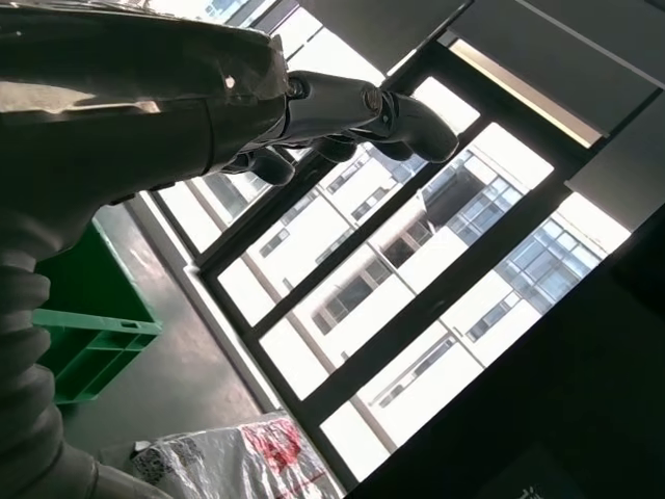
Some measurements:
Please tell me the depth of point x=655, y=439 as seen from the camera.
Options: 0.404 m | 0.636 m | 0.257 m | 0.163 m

0.257 m

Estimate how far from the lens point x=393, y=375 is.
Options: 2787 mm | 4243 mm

2787 mm

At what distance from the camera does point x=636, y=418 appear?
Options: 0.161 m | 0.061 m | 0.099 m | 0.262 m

0.262 m

